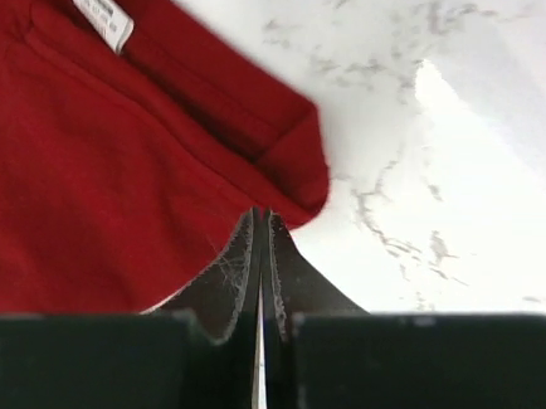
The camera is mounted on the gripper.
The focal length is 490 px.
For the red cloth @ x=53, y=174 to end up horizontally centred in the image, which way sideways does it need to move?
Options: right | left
right
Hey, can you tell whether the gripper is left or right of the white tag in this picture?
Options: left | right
right
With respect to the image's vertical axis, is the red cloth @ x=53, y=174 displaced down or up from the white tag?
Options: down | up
down
